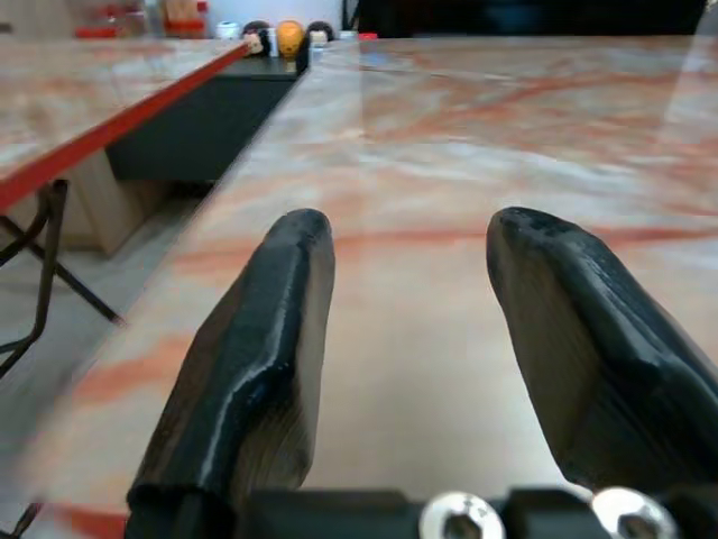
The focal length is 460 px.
- As seen in the photo, which lies farther from the camera: point column 27, row 60 or the tabletop at column 471, row 135? Answer in a sentence.
- Ranking point column 27, row 60 and the tabletop at column 471, row 135 by depth, the farther comes out as point column 27, row 60.
- What distance is point column 436, row 221 from the camera at? Answer in a sentence.
- The distance from the camera to point column 436, row 221 is 0.235 m.
- Which object, point column 697, row 145 or point column 666, row 210, has more distance to the camera? Answer in a sentence.
- Of point column 697, row 145 and point column 666, row 210, the one sitting further away is point column 697, row 145.
- Determine the distance from point column 479, row 153 to point column 414, row 272. Answer in a sentence.
- distance from point column 479, row 153 to point column 414, row 272 is roughly 0.155 m
